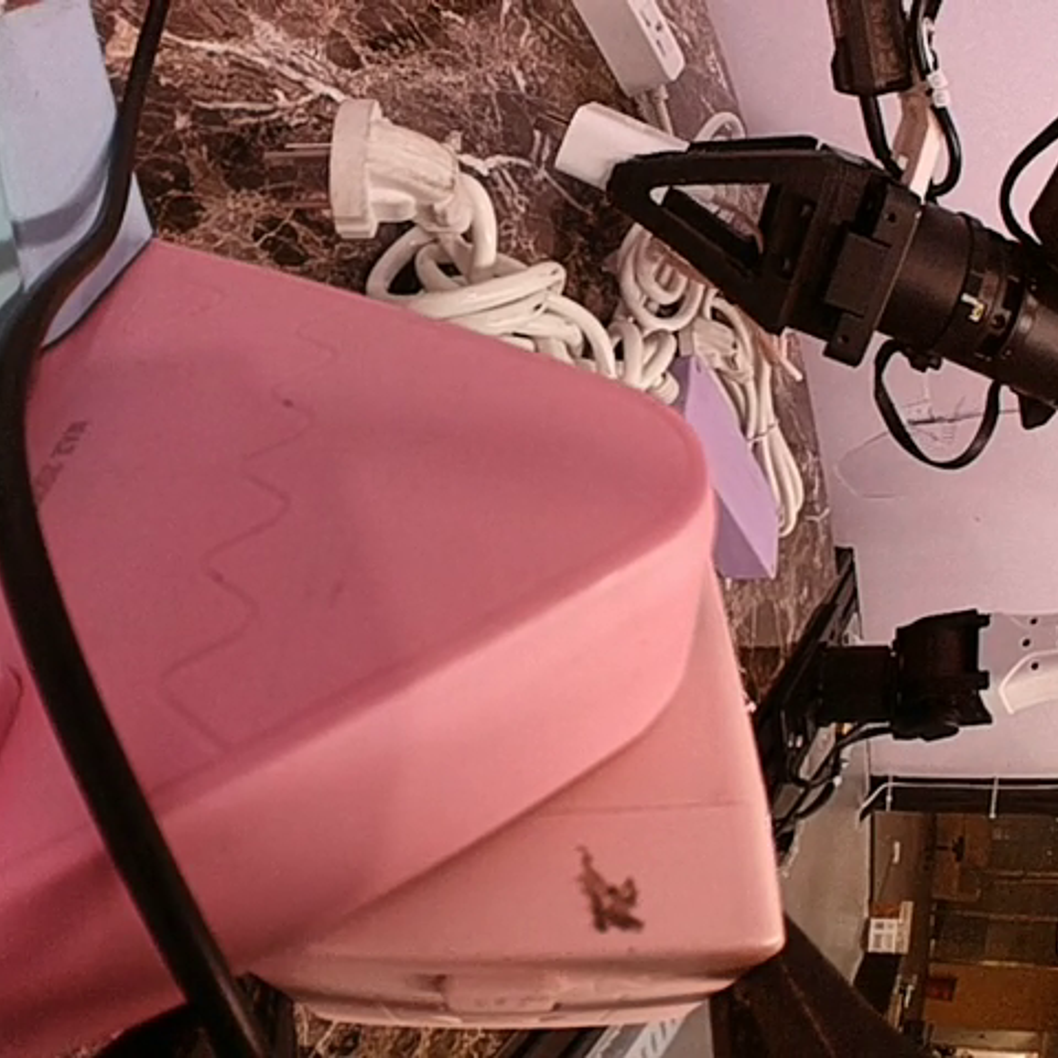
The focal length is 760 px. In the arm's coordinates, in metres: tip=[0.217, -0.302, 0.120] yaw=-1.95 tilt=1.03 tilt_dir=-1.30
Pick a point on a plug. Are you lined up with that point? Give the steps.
Plug: at (631, 31)
Spot straight below the gripper: (510, 932)
Gap right in the picture ≈ 0.224 m
Gap up in the picture ≈ 0.368 m
Picture right, in the arm's axes = (cos(yaw), sin(yaw)) = (cos(-1.95), sin(-1.95)) = (-0.370, -0.929)
Picture up, in the arm's axes = (-sin(yaw), cos(yaw)) = (0.929, -0.370)
Move = gap right · picture right + gap up · picture up = 0.224 · (-0.370, -0.929) + 0.368 · (0.929, -0.370) = (0.259, -0.344) m
Target = tip + move = (0.217, -0.302) + (0.259, -0.344) = (0.476, -0.646) m
Distance to move = √(0.259² + (-0.344)²) = 0.431 m
Lined up (within 0.02 m)? 0.431 ≥ 0.02, so no
